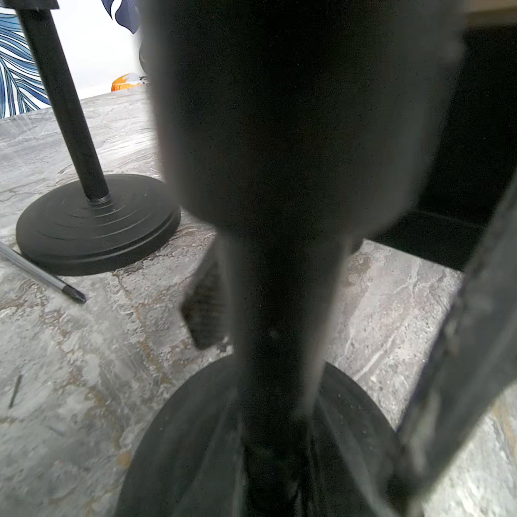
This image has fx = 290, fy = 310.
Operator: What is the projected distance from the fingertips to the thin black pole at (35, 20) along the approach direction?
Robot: about 12.2 centimeters
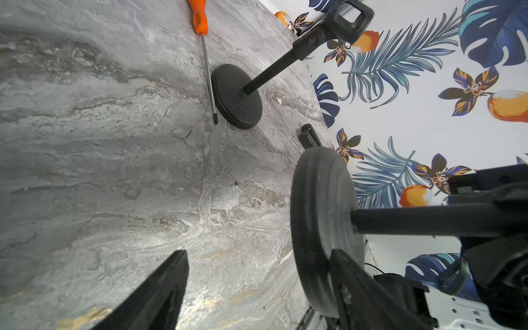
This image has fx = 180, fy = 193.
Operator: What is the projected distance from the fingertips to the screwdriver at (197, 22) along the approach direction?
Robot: about 29.8 centimeters
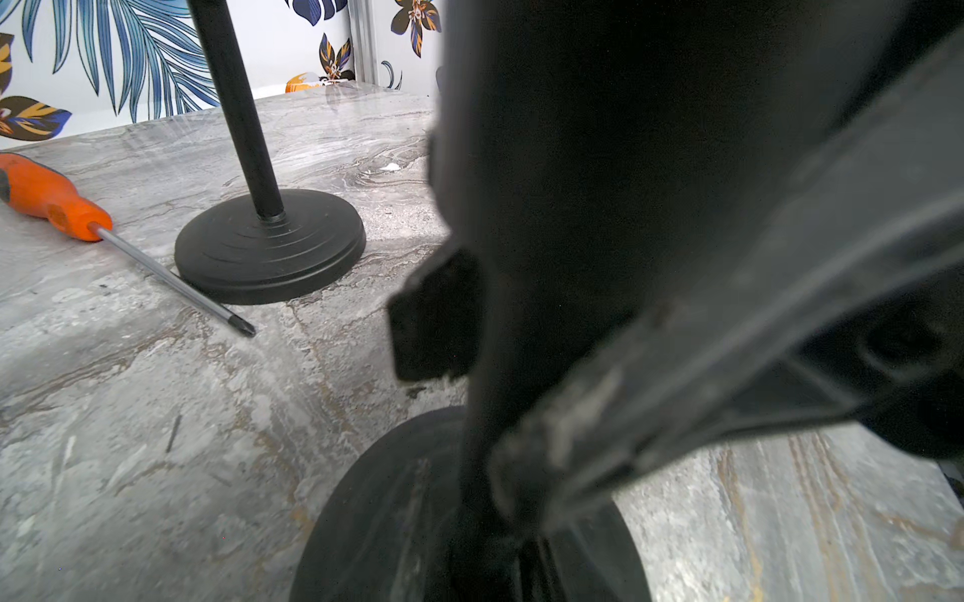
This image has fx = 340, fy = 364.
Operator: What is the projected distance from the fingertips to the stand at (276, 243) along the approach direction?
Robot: about 13.6 centimeters
